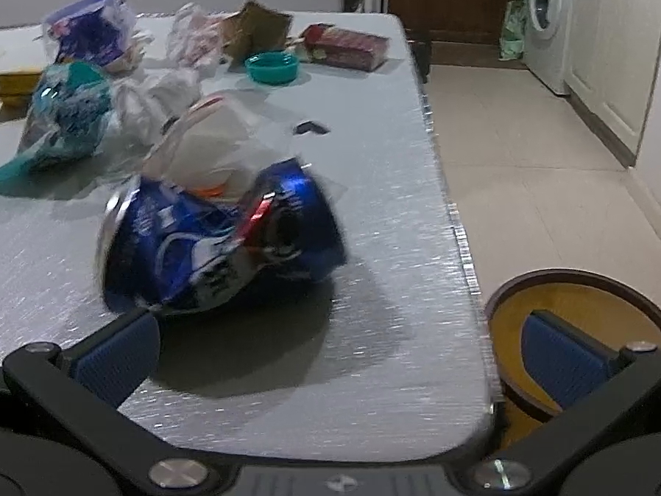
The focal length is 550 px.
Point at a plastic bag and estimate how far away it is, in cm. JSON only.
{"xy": [69, 111], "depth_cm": 33.8}
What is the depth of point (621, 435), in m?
0.071
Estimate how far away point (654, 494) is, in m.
0.050
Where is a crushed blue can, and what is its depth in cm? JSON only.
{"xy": [171, 251], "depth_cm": 20.8}
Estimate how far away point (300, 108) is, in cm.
44.9
